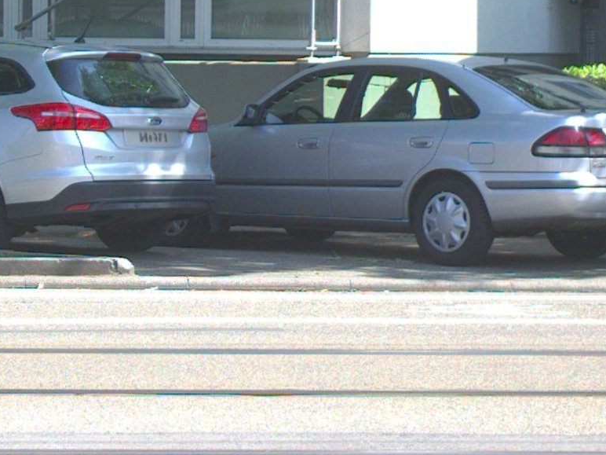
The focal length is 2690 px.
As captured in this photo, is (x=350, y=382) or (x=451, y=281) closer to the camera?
(x=350, y=382)

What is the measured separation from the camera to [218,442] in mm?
9958

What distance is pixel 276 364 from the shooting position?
1241 centimetres

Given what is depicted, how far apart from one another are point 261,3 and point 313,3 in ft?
1.87

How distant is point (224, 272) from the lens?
17.6 metres

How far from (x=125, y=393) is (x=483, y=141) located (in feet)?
23.6

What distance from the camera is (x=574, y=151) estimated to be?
701 inches

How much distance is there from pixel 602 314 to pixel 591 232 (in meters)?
3.20

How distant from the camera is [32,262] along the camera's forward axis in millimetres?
16668

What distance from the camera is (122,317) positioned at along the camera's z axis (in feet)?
48.1

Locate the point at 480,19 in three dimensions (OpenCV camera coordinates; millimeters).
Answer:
(1896, -2211, 28836)

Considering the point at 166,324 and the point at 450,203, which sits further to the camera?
the point at 450,203

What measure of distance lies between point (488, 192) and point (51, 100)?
2989 millimetres

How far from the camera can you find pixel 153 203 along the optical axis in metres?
17.9

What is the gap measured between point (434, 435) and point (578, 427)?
62 cm

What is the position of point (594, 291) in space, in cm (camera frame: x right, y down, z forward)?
(180, 39, 1674)

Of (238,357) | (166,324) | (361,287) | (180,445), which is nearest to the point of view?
(180,445)

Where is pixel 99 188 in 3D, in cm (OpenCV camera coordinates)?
(-133, -25, 1762)

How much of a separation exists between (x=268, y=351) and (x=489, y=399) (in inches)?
68.2

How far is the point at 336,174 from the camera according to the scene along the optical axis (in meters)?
19.1

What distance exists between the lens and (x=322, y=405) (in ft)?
36.1

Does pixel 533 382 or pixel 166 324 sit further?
pixel 166 324

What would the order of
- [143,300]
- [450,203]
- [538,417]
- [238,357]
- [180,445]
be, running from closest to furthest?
[180,445]
[538,417]
[238,357]
[143,300]
[450,203]
